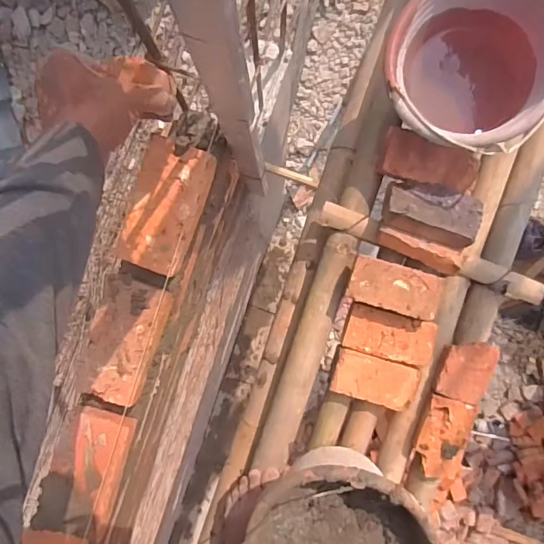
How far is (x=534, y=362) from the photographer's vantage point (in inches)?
96.31

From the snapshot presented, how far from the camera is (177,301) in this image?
24.38 inches

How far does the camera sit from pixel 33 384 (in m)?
0.248

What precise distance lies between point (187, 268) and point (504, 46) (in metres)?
0.559

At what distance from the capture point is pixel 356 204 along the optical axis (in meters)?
0.791

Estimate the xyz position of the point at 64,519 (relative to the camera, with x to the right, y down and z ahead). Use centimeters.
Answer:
(-24.1, 28.9, 53.6)

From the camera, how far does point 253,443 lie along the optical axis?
2.872 feet

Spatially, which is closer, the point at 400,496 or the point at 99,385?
the point at 99,385

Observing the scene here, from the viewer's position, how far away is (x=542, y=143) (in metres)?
0.764

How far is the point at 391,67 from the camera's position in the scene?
0.672m

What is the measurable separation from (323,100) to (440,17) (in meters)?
1.761

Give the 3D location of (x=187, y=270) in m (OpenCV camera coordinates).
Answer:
(-0.113, 0.000, 0.621)

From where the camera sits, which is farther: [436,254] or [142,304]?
[436,254]

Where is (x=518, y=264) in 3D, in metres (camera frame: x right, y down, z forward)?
(0.701, -0.018, 1.324)

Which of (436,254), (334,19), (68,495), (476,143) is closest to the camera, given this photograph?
(68,495)

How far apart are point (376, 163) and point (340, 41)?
1885mm

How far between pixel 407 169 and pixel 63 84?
50.9 centimetres

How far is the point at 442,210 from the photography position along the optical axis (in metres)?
0.722

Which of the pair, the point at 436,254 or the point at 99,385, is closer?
the point at 99,385

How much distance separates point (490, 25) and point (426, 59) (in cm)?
15.8

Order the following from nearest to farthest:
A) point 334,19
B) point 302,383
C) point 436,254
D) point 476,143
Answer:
point 476,143 → point 436,254 → point 302,383 → point 334,19

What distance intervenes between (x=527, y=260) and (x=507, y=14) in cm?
82.5

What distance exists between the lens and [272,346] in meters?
0.892
